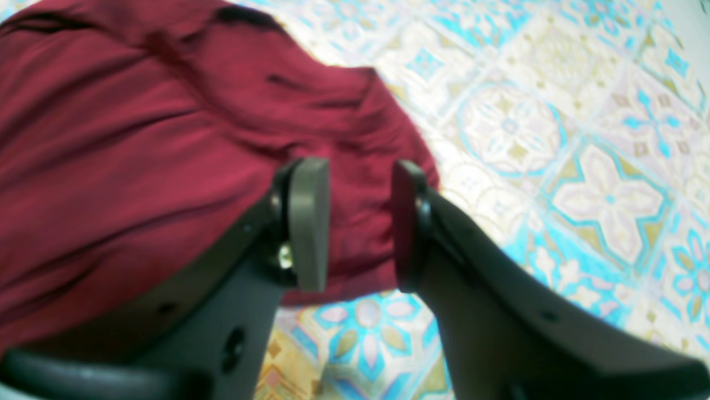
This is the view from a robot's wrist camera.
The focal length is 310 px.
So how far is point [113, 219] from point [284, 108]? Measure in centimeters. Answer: approx 13.3 cm
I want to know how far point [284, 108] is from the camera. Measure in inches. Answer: Roughly 9.2 in from the viewpoint.
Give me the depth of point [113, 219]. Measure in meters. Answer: Looks like 0.188 m.
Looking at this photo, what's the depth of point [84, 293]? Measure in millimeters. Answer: It's 173 mm away.
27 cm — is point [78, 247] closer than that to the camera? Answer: yep
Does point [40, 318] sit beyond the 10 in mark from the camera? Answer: nope
